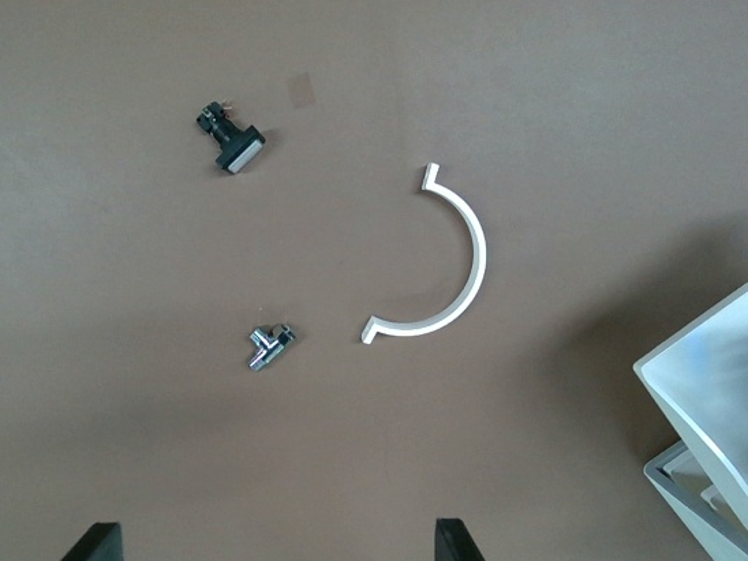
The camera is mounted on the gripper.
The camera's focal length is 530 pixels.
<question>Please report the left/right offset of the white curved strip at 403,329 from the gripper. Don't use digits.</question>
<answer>Four inches to the right</answer>
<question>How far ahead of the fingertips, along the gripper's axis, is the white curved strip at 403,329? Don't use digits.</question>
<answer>Sixteen inches</answer>
